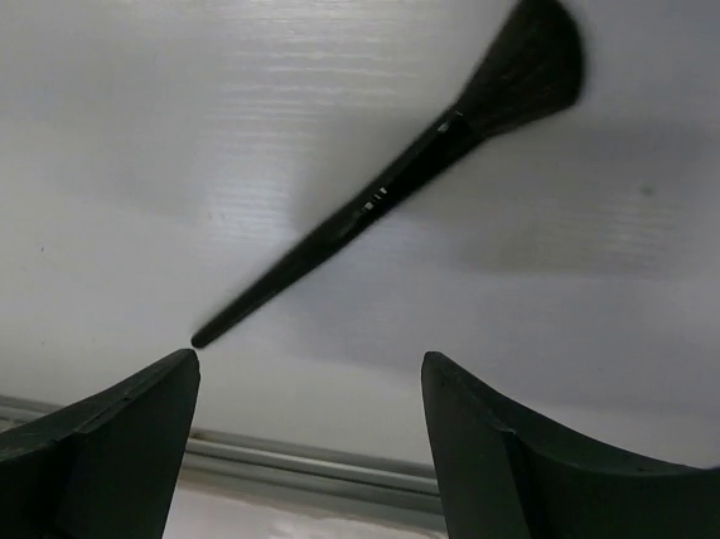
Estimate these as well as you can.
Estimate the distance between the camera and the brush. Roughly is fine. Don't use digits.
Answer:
Thirteen centimetres
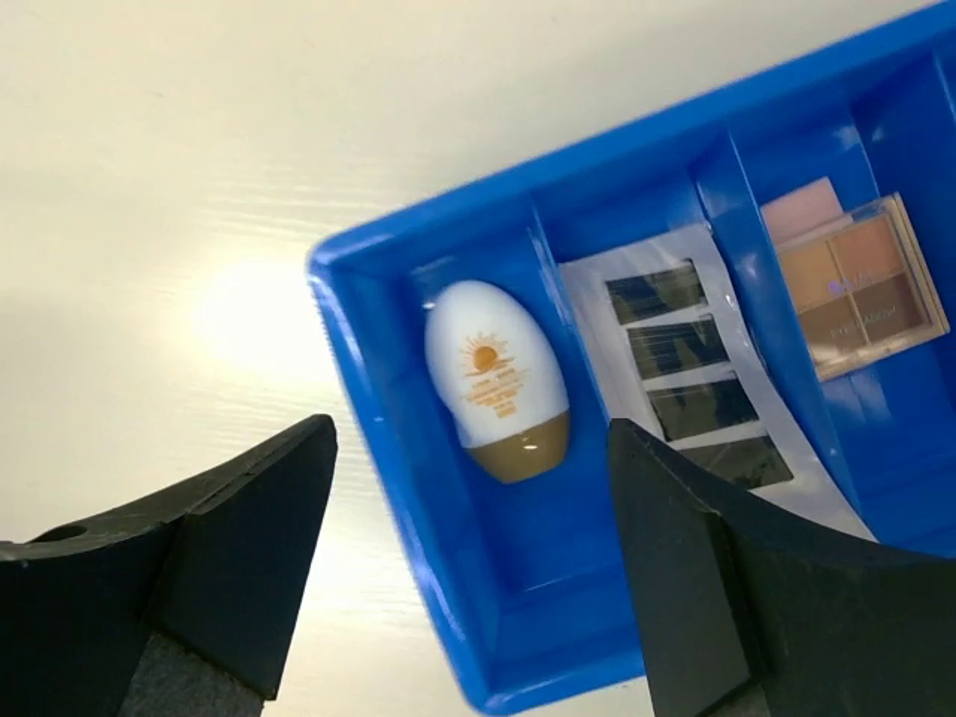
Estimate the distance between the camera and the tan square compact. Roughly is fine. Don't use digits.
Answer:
Twenty-six centimetres
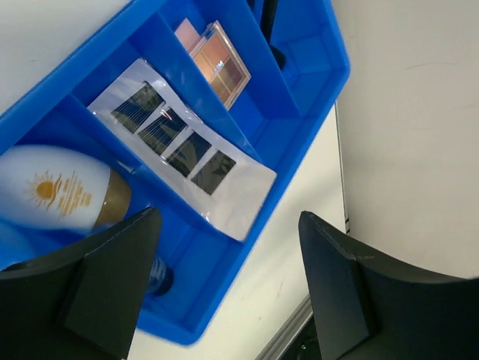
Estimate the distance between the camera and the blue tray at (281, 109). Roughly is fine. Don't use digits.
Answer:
Thirty-four centimetres
